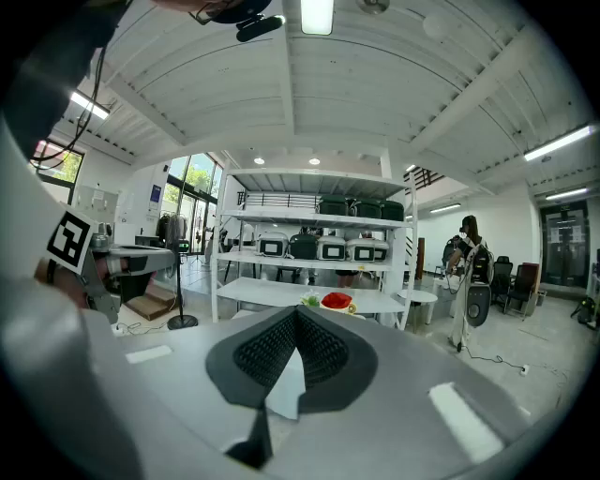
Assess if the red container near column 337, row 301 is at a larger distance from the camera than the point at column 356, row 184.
no
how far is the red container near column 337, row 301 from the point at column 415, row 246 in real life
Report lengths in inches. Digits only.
39.7
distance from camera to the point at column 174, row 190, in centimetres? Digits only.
373.6
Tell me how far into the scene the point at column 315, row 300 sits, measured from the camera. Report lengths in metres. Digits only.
0.925
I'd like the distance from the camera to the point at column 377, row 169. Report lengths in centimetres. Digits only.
524.5
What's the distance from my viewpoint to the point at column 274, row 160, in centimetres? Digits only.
547.9
